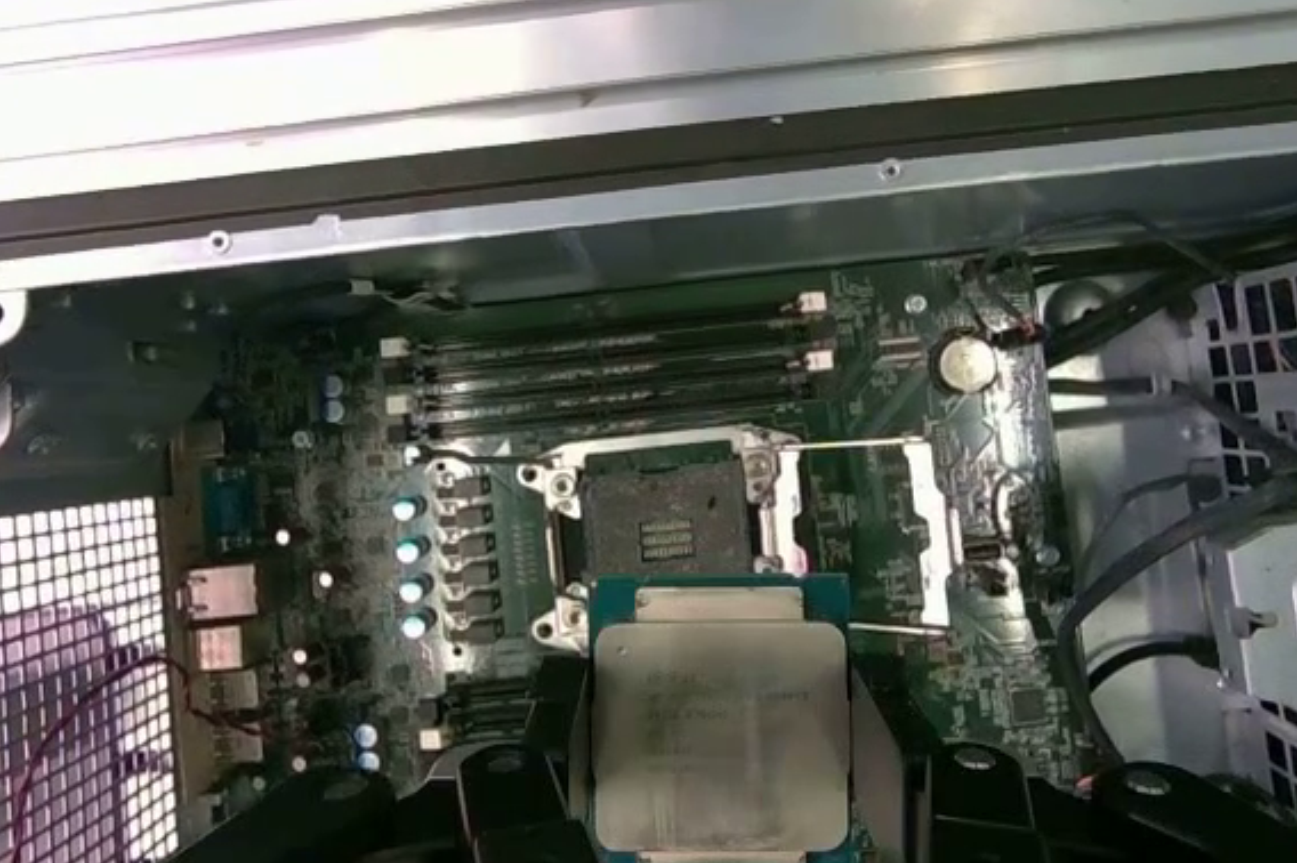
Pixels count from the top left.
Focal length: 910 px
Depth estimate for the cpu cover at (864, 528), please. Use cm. 32.4 cm
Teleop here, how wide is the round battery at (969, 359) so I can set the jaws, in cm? 2.3 cm
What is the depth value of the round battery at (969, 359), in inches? 12.7 in
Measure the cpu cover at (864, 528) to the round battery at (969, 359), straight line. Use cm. 7.1 cm
